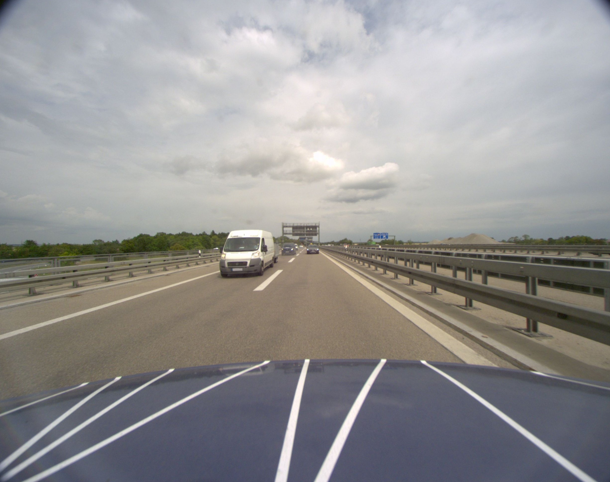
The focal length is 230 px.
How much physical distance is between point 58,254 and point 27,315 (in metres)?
106

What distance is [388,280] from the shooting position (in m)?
9.11

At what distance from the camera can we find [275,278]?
36.1 ft

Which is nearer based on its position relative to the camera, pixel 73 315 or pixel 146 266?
pixel 73 315

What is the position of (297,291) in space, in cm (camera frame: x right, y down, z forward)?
(-26, 176, 781)

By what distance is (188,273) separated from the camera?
1413 cm

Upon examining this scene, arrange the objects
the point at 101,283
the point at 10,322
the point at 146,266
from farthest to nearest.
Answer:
the point at 146,266 → the point at 101,283 → the point at 10,322

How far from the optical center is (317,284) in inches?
357

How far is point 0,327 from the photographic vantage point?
16.7ft

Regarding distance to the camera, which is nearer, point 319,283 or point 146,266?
point 319,283

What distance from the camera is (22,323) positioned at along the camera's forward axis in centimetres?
532

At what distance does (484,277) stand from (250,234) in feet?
34.1

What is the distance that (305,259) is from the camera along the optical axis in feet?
78.3

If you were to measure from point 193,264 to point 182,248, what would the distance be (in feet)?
190

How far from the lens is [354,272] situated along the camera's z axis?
12.1m

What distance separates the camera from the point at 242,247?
12641 mm

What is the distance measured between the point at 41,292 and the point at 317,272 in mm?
11347

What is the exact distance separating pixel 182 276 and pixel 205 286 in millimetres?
4379

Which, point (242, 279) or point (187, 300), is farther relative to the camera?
point (242, 279)

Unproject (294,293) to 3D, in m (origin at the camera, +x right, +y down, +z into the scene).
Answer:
(-0.37, 1.78, 7.59)

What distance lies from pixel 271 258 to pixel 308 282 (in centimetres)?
527

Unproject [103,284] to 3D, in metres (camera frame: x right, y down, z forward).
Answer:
(-8.79, 1.89, 9.92)

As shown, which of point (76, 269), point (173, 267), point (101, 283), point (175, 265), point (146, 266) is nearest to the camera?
point (76, 269)
